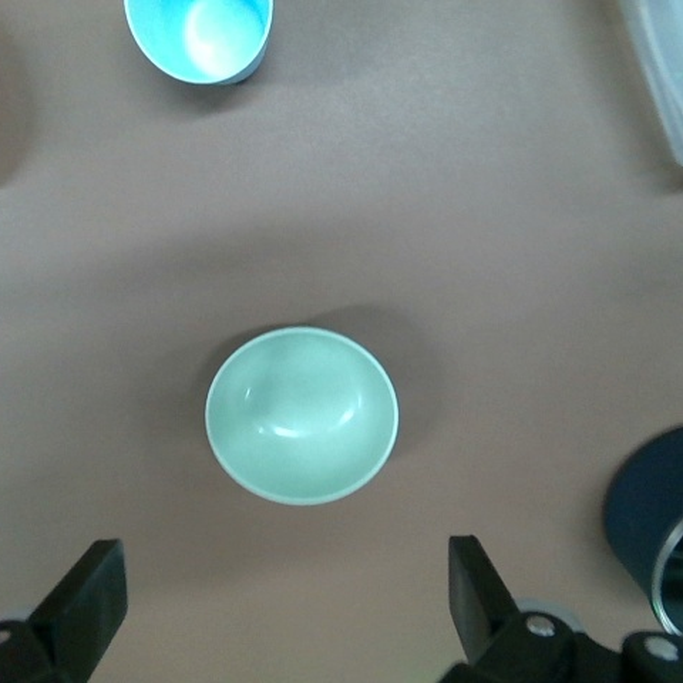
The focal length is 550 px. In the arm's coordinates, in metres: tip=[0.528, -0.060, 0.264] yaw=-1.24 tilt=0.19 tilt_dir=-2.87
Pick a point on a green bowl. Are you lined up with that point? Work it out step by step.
Green bowl: pixel (300, 411)
Where the gripper would land: (309, 333)
Offset right in the image ≈ -0.010 m
Offset up in the image ≈ -0.077 m
Image right, in the arm's axes = (cos(yaw), sin(yaw)) = (cos(-1.24), sin(-1.24)) = (0.325, -0.946)
Image up, in the arm's axes = (-sin(yaw), cos(yaw)) = (0.946, 0.325)
Move = offset right × image right + offset up × image up = -0.010 × (0.325, -0.946) + (-0.077) × (0.946, 0.325) = (-0.076, -0.016) m
Target = tip + move = (0.528, -0.060) + (-0.076, -0.016) = (0.452, -0.076) m
Distance to move = √((-0.076)² + (-0.016)²) = 0.078 m
Lined up (within 0.02 m)? 0.078 ≥ 0.02, so no
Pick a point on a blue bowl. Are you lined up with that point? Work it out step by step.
Blue bowl: pixel (202, 41)
Where the gripper would land: (309, 333)
Offset right in the image ≈ -0.068 m
Offset up in the image ≈ 0.187 m
Image right, in the arm's axes = (cos(yaw), sin(yaw)) = (cos(-1.24), sin(-1.24)) = (0.325, -0.946)
Image up, in the arm's axes = (-sin(yaw), cos(yaw)) = (0.946, 0.325)
Move = offset right × image right + offset up × image up = -0.068 × (0.325, -0.946) + 0.187 × (0.946, 0.325) = (0.155, 0.125) m
Target = tip + move = (0.528, -0.060) + (0.155, 0.125) = (0.683, 0.065) m
Distance to move = √(0.155² + 0.125²) = 0.199 m
Lined up (within 0.02 m)? 0.199 ≥ 0.02, so no
